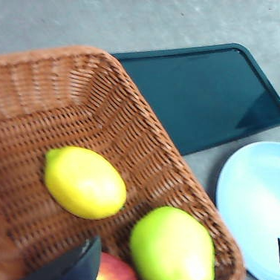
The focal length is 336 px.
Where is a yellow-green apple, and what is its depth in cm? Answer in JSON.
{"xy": [172, 255], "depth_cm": 27.0}
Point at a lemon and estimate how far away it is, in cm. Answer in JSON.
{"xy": [85, 182], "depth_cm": 29.1}
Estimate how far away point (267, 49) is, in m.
0.617
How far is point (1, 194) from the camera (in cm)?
31.0
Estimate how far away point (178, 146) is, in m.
0.423
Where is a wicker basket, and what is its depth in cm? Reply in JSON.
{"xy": [38, 89], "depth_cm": 35.1}
